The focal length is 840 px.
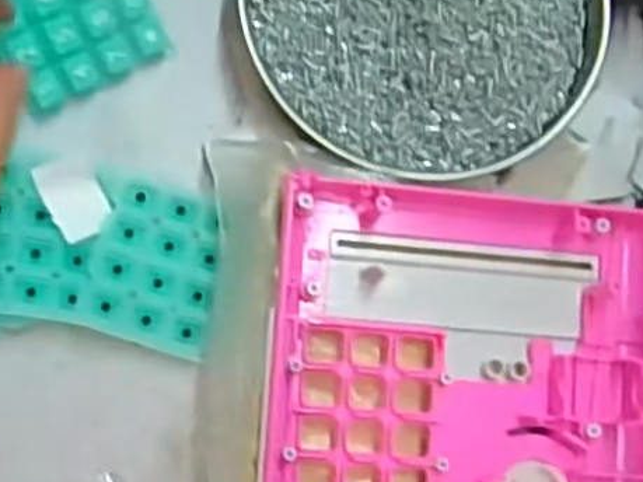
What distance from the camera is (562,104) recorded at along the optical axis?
1.060 ft

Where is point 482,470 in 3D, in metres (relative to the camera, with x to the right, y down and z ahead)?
(0.054, 0.077, 0.281)

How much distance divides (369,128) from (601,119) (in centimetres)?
9.4

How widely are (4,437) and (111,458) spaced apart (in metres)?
0.038

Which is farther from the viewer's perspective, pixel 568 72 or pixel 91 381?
pixel 568 72

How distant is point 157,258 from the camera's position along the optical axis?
299 mm

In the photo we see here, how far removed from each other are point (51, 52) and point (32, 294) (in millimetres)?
87

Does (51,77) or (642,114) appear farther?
(642,114)

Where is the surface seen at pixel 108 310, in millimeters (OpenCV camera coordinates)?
(-75, 24, 290)

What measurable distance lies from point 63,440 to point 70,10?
15.3 centimetres

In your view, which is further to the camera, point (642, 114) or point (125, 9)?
point (642, 114)

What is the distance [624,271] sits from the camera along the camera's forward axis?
29.8 cm

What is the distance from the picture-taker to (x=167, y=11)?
326mm

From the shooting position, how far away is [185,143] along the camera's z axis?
1.046ft

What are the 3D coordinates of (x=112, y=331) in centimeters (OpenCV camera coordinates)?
(-7.4, 3.2, 29.1)

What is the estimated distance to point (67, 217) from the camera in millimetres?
290

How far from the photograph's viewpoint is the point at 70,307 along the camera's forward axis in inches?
11.24

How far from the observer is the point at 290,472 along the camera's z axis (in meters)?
0.268

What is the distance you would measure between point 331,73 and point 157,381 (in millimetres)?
132

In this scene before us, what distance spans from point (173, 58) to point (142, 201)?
0.061 metres

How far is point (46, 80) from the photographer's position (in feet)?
0.986
